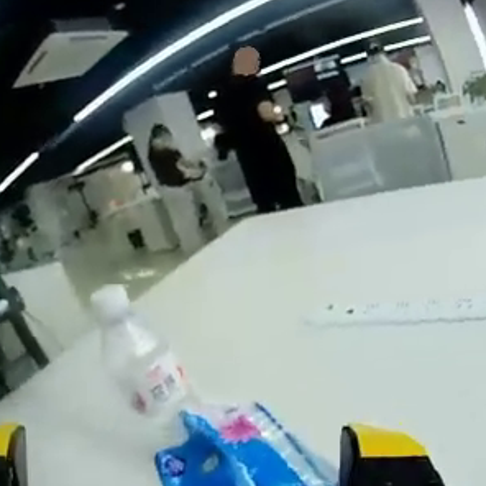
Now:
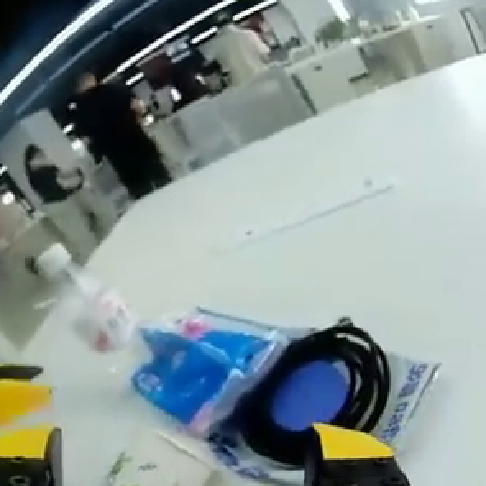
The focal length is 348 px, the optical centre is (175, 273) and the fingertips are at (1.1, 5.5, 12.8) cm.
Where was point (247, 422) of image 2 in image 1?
out of view
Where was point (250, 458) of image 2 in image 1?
out of view
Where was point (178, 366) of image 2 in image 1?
[205, 471]
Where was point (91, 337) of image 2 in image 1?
[129, 394]
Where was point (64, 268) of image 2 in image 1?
[119, 315]
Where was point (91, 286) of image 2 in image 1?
[144, 343]
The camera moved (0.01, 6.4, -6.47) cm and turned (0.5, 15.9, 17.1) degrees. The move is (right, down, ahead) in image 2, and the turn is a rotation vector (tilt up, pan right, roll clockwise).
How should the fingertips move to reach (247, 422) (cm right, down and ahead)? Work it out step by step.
Match in image 1: out of view, so can't triangulate
Estimated depth ≈ 23.2 cm
Right of the camera ≈ 5.2 cm
Down from the camera ≈ 10.8 cm
From the fingertips = (right, down, depth) − fingertips = (5.2, 10.8, 23.2) − (1.1, 5.5, 12.8) = (4.1, 5.3, 10.4) cm
Is that point where the fingertips would close? no
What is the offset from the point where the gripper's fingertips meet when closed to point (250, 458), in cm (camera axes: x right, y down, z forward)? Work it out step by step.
Match in image 1: out of view, so can't triangulate
Estimated depth ≈ 22.0 cm
Right of the camera ≈ 5.3 cm
Down from the camera ≈ 13.3 cm
From the fingertips = (right, down, depth) − fingertips = (5.3, 13.3, 22.0) − (1.1, 5.5, 12.8) = (4.2, 7.8, 9.2) cm
Is that point where the fingertips would close? no
